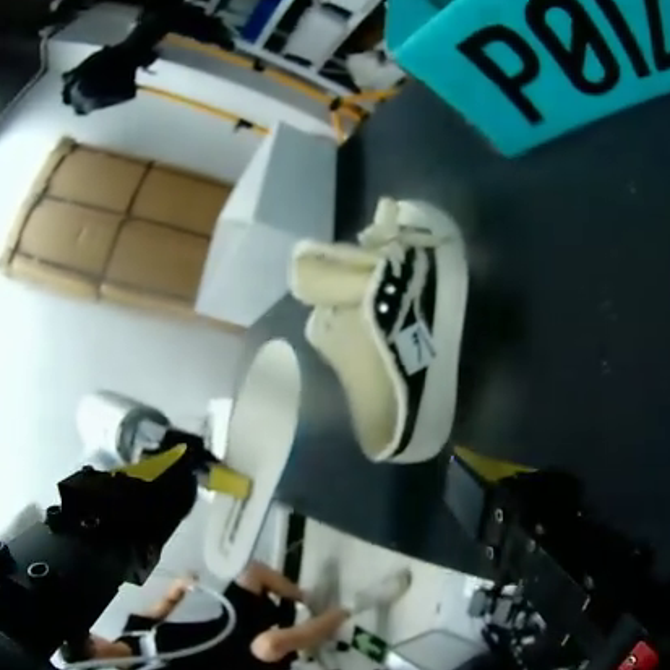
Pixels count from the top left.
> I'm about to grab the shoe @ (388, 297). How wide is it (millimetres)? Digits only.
138
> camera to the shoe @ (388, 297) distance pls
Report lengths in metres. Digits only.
0.256
